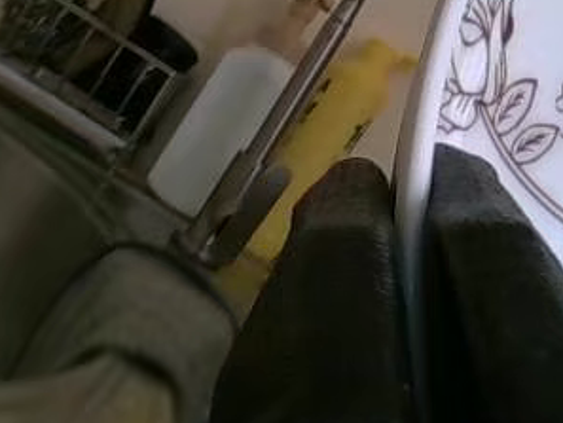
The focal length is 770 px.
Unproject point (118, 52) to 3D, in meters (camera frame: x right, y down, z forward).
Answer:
(-0.112, -0.111, 0.530)

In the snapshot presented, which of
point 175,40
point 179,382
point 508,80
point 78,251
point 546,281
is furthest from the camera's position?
point 175,40

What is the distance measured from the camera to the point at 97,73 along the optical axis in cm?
53.7

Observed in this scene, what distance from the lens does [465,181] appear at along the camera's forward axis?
80mm

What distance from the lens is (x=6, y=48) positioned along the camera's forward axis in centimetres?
53.9

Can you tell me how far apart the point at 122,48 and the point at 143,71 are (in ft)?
0.070

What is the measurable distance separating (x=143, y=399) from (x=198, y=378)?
2.02 inches

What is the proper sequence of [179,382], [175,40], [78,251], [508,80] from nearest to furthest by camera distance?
[508,80], [179,382], [78,251], [175,40]

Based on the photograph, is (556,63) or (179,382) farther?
(179,382)

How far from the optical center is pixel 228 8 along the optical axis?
59.4 cm

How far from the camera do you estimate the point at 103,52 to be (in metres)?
0.533

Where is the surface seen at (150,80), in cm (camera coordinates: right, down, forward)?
(-9.1, -9.2, 53.8)

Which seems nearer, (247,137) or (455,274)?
(455,274)

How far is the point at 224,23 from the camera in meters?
0.596

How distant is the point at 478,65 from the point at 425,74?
2.8cm

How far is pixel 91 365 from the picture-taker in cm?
30.2

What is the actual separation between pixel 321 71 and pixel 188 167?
126 millimetres

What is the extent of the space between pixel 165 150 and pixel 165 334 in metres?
0.223

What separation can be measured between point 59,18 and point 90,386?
32.4cm

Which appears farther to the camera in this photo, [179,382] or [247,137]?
[247,137]

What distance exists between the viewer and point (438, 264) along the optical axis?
0.073 m

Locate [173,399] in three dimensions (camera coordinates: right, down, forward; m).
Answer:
(-0.042, 0.074, 0.318)

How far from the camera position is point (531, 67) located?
4.63 inches
